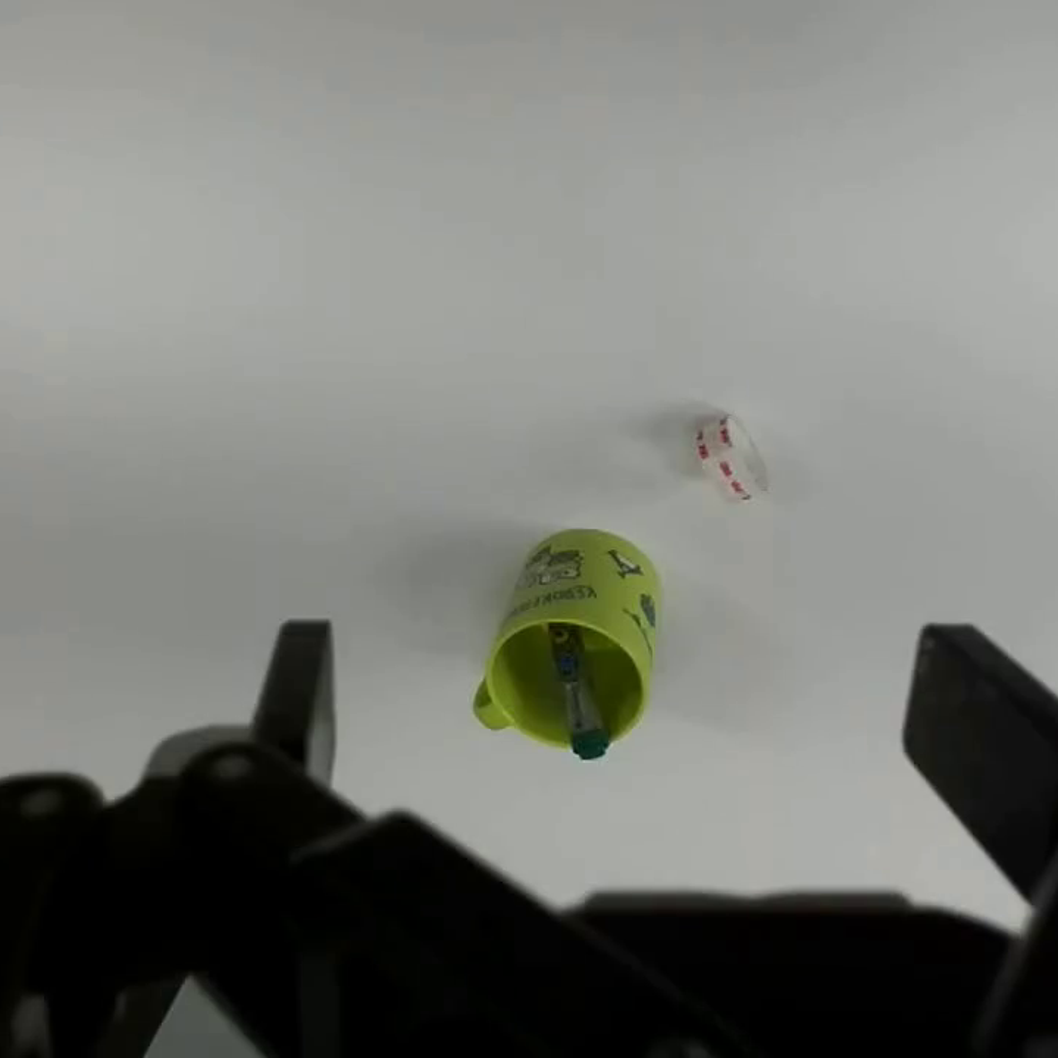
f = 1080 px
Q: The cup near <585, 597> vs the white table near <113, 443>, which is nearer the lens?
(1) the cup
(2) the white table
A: (1) the cup
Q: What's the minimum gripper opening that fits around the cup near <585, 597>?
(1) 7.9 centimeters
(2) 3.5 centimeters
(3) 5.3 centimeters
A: (1) 7.9 centimeters
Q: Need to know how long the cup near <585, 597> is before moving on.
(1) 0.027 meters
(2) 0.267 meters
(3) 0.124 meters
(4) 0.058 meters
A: (3) 0.124 meters
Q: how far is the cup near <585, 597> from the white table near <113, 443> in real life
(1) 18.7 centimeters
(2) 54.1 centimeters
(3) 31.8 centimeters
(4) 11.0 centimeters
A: (3) 31.8 centimeters
